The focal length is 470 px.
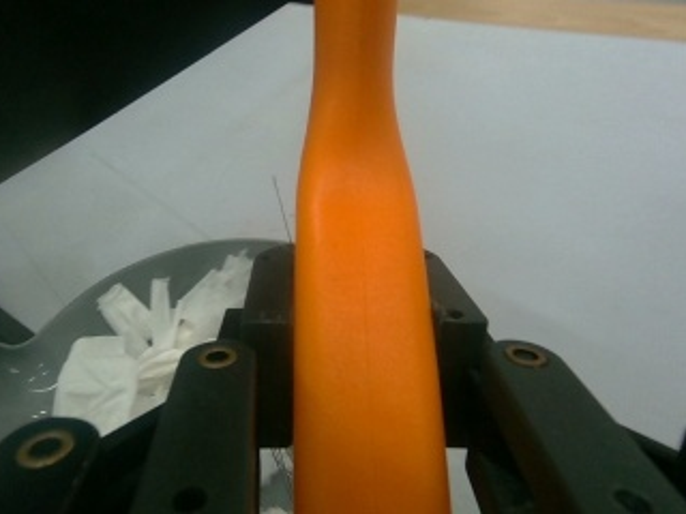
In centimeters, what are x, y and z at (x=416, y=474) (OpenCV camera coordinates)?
(1.0, 3.1, 6.6)

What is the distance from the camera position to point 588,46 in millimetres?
349

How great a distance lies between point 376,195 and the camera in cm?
8.5

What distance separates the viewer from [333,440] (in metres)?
0.068

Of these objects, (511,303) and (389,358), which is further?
(511,303)

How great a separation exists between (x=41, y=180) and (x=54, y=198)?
4.1cm

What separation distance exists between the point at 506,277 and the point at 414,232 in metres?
0.162

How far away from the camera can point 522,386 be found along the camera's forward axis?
2.63 inches

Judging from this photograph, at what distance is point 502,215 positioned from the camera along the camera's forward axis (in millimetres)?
259

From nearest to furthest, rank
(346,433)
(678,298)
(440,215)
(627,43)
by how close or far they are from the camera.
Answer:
(346,433) < (678,298) < (440,215) < (627,43)

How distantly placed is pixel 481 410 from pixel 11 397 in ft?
0.729

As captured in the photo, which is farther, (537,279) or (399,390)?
(537,279)

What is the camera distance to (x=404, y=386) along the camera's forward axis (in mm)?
71

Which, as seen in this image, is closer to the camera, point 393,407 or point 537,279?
point 393,407

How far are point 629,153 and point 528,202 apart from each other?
2.51 inches

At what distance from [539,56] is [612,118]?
91 millimetres

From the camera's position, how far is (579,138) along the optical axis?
28.7 cm

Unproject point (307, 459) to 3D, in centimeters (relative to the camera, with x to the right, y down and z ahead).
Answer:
(-0.5, 3.0, 6.8)

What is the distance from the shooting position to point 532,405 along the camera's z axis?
6.3 centimetres

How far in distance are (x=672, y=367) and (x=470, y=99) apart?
0.707ft

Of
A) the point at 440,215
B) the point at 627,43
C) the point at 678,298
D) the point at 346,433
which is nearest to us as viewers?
the point at 346,433

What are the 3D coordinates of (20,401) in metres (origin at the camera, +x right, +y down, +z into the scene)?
(-0.152, 0.068, 0.205)

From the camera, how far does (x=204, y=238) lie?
0.294 m
